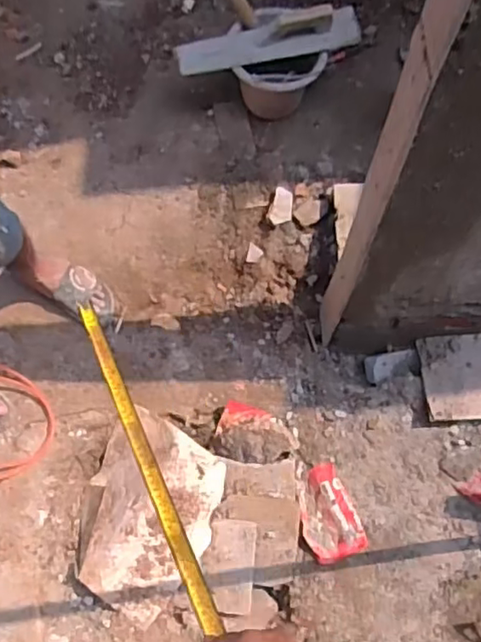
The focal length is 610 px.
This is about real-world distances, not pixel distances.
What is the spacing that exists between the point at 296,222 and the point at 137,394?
0.572 metres

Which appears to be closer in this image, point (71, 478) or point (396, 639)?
point (396, 639)

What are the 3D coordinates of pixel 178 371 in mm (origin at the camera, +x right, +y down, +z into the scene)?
(-154, 129, 1494)

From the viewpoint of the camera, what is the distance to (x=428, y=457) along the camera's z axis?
1388mm

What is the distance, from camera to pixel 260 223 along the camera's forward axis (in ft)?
5.127

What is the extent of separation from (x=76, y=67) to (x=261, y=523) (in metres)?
1.285

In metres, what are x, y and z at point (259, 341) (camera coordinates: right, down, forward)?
(0.045, 0.059, 1.536)

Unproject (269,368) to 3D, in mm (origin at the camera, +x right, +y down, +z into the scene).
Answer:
(70, 122, 1512)

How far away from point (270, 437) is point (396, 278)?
0.450 m

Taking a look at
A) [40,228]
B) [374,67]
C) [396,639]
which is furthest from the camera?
[374,67]

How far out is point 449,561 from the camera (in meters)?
1.287

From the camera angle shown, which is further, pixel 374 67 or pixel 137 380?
pixel 374 67

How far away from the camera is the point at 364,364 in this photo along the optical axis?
155.2 centimetres

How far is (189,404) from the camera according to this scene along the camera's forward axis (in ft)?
4.836

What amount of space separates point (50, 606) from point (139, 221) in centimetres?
93.0

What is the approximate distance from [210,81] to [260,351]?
700mm

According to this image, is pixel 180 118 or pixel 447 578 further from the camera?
pixel 180 118

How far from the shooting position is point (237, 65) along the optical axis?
1.539 m

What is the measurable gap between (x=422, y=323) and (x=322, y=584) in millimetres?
640

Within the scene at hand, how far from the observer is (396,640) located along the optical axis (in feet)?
3.961

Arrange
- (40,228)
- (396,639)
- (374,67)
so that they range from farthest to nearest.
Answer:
(374,67) > (40,228) > (396,639)

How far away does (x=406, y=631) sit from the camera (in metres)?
1.215

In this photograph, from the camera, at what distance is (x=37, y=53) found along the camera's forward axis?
1.761 metres
